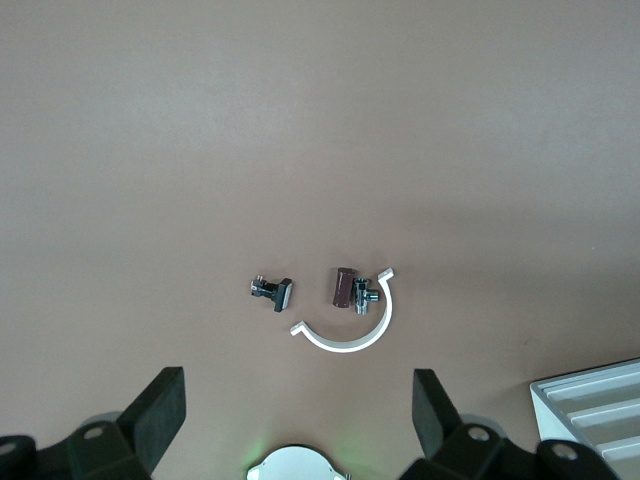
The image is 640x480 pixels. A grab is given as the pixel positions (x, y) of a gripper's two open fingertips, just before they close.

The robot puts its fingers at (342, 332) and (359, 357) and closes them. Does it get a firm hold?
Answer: Yes

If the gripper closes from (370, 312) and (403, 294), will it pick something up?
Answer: Yes

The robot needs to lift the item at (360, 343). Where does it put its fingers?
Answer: [[360, 325], [394, 330]]

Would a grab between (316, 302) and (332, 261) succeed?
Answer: No

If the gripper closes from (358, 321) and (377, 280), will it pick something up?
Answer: No

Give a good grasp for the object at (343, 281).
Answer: [[350, 315], [354, 265]]

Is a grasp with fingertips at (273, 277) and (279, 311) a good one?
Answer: Yes

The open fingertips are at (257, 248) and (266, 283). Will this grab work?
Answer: No

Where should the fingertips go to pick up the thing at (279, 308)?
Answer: [[272, 278], [272, 311]]

